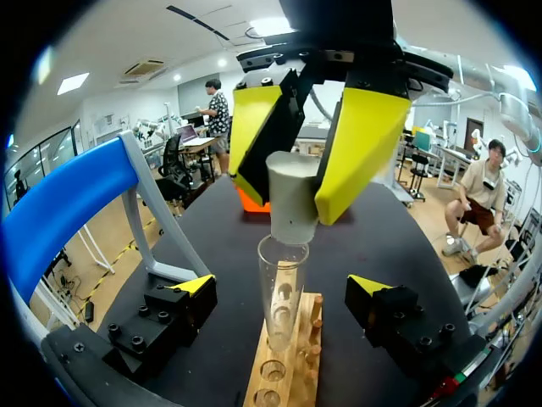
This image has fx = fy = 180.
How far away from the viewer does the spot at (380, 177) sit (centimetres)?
~242.2 cm
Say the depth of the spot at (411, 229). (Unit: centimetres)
~39.0 cm
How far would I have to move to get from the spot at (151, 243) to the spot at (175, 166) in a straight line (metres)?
~0.838 m
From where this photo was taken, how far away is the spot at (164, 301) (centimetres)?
~6.2 cm
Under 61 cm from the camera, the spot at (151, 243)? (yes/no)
No
